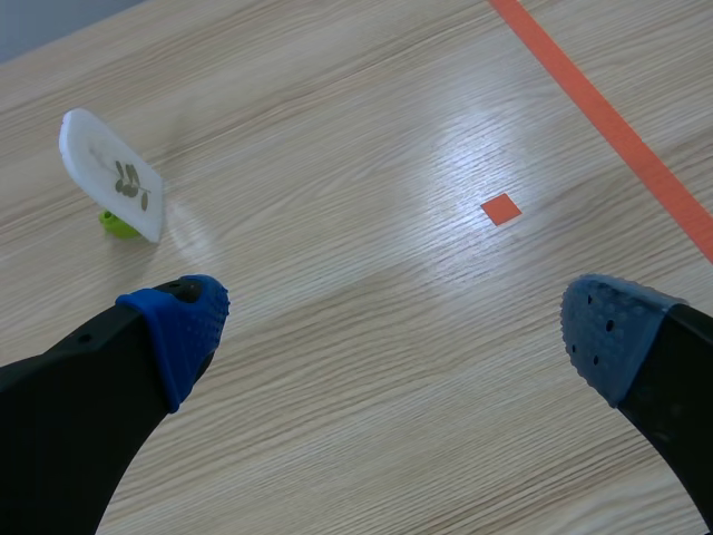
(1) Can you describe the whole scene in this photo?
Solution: Two black gripper fingers with blue textured tips reach over a light wood-grain surface. At the upper left, a white panel with a plant print stands tilted with a bright green piece beneath it. An orange-red strip and a small square of the same colour mark the right side of the surface.
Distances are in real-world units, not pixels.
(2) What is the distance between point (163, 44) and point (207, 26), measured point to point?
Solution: Approx. 0.048 meters.
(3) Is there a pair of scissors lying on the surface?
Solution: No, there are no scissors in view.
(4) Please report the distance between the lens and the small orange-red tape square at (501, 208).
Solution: Approx. 0.305 meters.
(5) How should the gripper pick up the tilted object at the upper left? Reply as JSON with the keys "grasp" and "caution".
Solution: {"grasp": "close the fingers on opposite faces of the thin white panel", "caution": "grip gently and lift slowly, as the green piece beneath it may be attached"}
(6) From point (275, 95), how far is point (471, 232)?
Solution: Approx. 0.210 meters.
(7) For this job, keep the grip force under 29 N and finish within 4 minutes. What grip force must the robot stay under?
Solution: 29 N
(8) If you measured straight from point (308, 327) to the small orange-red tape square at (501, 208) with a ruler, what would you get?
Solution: Approx. 0.158 meters.
